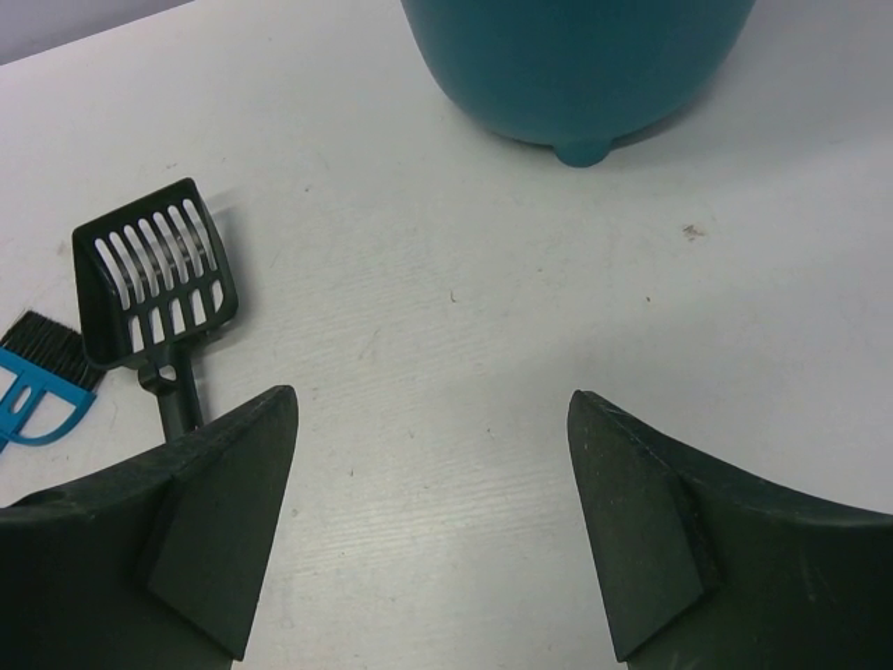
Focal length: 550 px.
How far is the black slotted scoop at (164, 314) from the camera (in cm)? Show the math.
Physical size ≈ 10.6 cm
Edge pixels: (85, 350), (233, 284)
Apparent size = √((233 - 85)² + (350 - 284)²) = 162 px
Distance from the camera = focal length × physical size / apparent size = 550 × 10.6 / 162 = 36.0 cm
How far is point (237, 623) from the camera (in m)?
0.11
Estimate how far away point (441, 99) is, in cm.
39.9
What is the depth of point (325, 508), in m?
0.30
